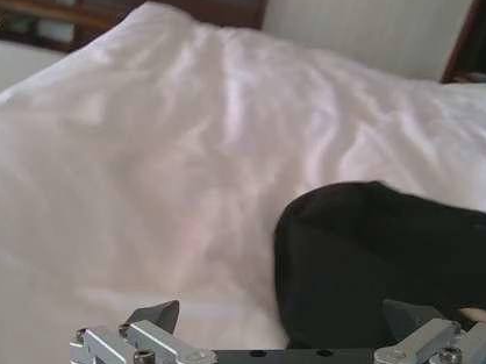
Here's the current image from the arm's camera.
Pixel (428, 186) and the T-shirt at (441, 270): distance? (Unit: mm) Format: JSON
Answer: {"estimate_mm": 216}
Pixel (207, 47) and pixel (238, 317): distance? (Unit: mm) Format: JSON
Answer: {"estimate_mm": 903}
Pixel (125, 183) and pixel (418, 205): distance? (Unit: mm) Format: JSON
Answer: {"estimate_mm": 280}
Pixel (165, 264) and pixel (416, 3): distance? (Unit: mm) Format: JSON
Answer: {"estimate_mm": 3679}
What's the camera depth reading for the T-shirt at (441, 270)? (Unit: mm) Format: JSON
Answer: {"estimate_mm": 356}
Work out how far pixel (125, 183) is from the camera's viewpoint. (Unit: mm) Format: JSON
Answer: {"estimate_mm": 375}
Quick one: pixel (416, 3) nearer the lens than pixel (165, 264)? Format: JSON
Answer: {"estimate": false}
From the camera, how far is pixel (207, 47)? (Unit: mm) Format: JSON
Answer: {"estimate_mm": 1085}
